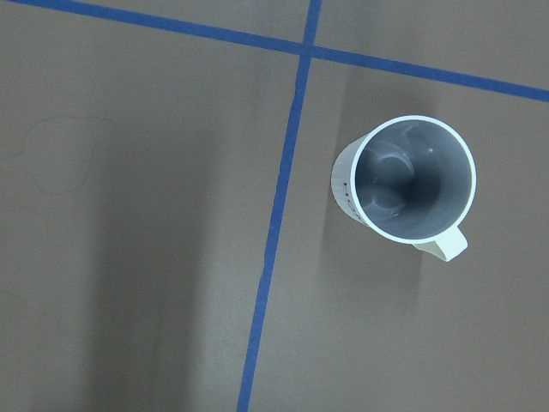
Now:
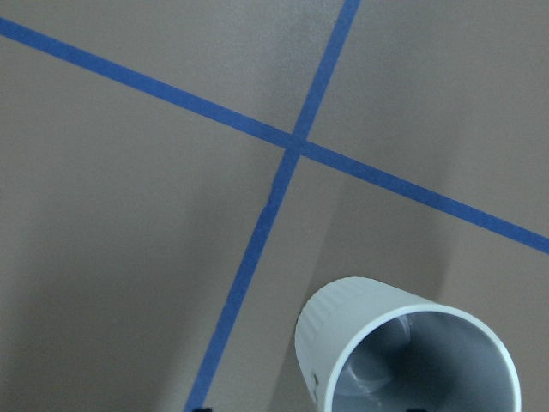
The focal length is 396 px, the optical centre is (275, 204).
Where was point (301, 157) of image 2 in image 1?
[312, 58]
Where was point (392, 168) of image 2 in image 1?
[381, 53]
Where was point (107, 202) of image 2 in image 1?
[185, 118]
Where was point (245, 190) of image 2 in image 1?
[277, 90]
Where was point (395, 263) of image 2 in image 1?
hidden
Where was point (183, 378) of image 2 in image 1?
[261, 228]
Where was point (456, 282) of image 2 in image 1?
hidden
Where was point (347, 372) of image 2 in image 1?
[374, 205]
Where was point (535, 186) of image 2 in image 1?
[494, 44]
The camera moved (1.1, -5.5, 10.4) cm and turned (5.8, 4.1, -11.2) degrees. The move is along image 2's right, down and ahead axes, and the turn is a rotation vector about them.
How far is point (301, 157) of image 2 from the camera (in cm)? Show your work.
Match in image 1: (312, 58)
Lens distortion: small
Without the rotation = (312, 58) rotated by (-5.8, -4.1, 11.2) degrees = (306, 109)
Parallax in y = 109 − 157 = -48 px
Pixels from centre = 109 − 204 = -95 px
Depth = (focal length × move down − pixels from centre × move ahead) / parallax = (396 × (-5.5) − (-95) × 10.4) / (-48) = (-2178 − (-988)) / (-48) = -1190 / (-48) = 24.8 cm
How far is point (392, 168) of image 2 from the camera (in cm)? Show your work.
Match in image 1: (381, 53)
Lens distortion: small
Without the rotation = (381, 53) rotated by (-5.8, -4.1, 11.2) degrees = (371, 119)
Parallax in y = 119 − 168 = -49 px
Pixels from centre = 119 − 204 = -85 px
Depth = (focal length × move down − pixels from centre × move ahead) / parallax = (396 × (-5.5) − (-85) × 10.4) / (-49) = (-2178 − (-884)) / (-49) = -1294 / (-49) = 26.4 cm
